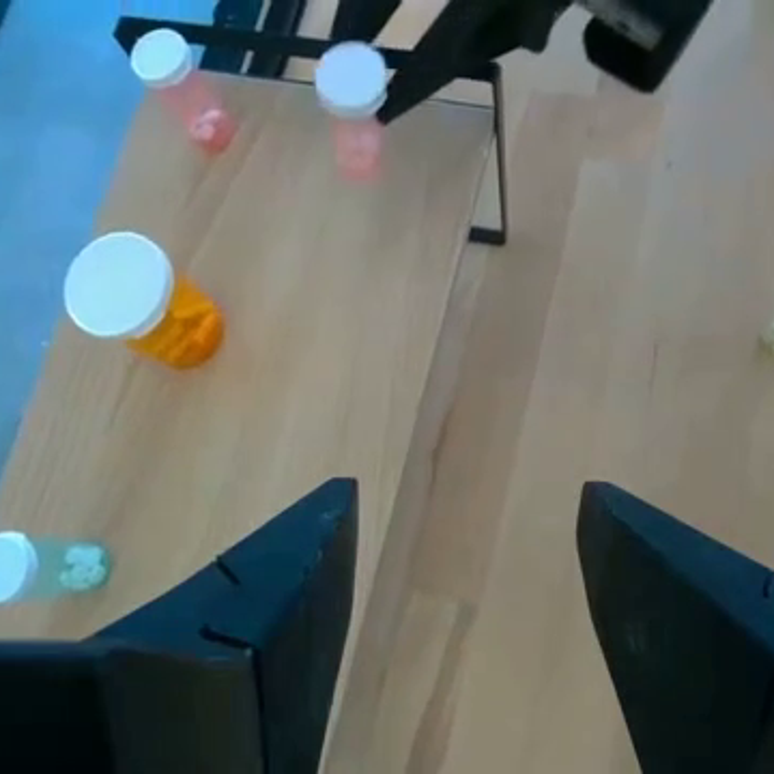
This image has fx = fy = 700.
Relative to the orange bottle seen at (145, 302), how far left/right, up/down and forward/back is the pale green bottle seen at (37, 566), using the camera's directions? Measure in cm. Use signs: + is right and up and forward. Return JSON. -> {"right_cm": -4.2, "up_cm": -10.7, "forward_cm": -0.5}
I'm trying to figure out the layout here. Is the reddish bottle seen at (177, 89) on the left or the right of the pale green bottle seen at (37, 566) in the photo? Return JSON. -> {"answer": "right"}
In the image, going from the reddish bottle seen at (177, 89) to the orange bottle seen at (145, 302), is the direction up or down? Return JSON. -> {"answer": "down"}
